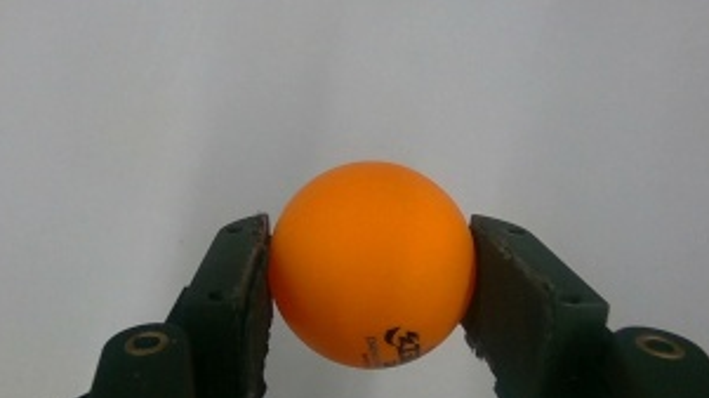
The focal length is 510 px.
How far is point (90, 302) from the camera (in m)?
0.260
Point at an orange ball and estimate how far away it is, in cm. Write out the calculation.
Position in the image: (370, 246)
Opposite edges: (269, 264), (474, 264)
Apparent span = 474 - 269 = 205 px
True span: about 3.3 cm
Distance from the camera = focal length * true span / apparent span = 510 * 3.3 / 205 = 8.2 cm
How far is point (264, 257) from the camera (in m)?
0.085
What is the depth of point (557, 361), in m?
0.069
